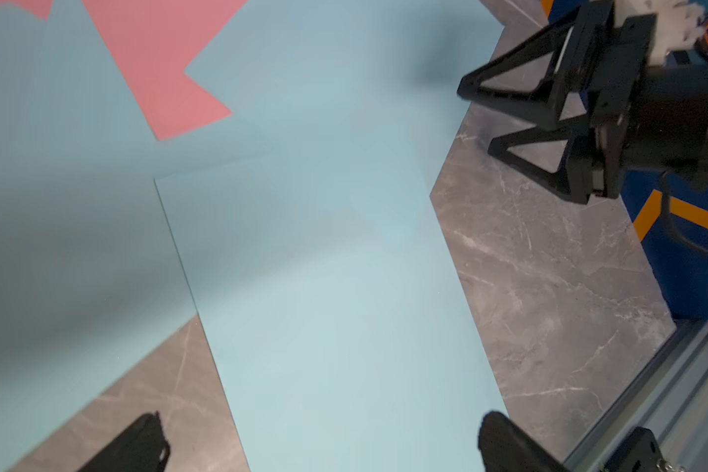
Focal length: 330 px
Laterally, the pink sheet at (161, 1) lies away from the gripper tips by 11.6 centimeters left.
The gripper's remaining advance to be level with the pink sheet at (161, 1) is 22.2 centimeters.
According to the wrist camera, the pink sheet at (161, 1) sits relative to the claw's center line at 12.5 centimeters up.
